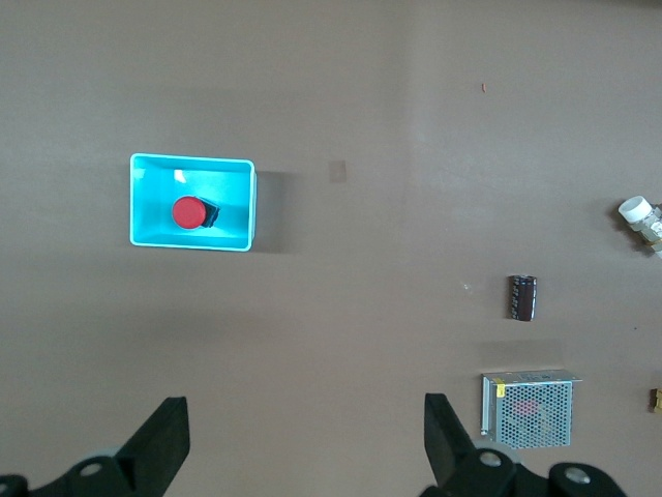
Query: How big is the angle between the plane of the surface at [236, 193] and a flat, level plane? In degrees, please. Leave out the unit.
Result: 1
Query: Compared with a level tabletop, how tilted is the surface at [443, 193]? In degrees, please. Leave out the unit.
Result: 0
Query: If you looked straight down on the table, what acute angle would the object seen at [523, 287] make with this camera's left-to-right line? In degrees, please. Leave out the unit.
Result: 88
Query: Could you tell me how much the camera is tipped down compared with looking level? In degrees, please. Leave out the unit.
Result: 84
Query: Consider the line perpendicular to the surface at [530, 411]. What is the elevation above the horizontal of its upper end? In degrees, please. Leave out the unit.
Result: 87
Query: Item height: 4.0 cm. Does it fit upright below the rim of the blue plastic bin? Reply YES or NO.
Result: YES
